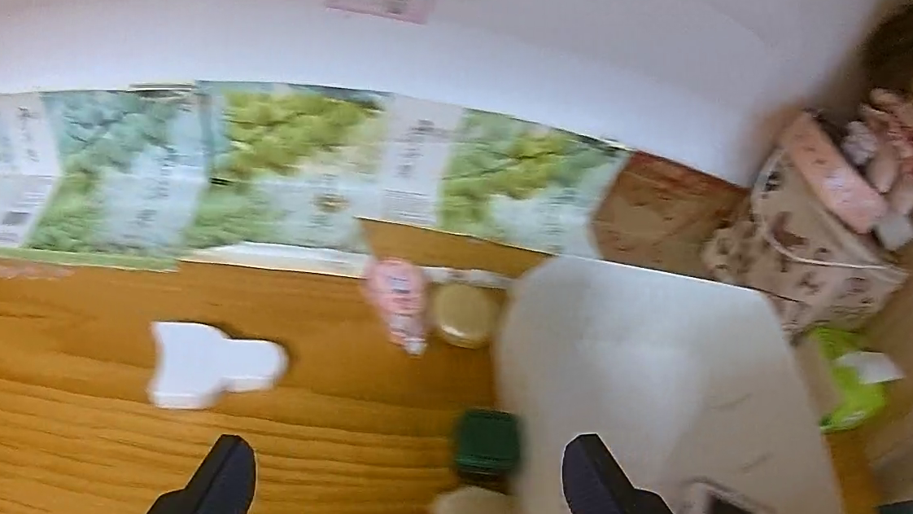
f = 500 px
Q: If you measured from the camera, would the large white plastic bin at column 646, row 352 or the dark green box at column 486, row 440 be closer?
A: dark green box
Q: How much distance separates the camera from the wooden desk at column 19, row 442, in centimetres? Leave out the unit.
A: 24.7
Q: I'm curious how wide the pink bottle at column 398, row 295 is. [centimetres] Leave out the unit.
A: 3.8
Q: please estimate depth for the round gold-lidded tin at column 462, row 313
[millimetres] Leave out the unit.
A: 362
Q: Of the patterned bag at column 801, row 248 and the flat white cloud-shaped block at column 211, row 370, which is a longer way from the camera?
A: patterned bag
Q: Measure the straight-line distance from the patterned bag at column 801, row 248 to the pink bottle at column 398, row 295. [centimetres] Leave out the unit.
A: 36.5
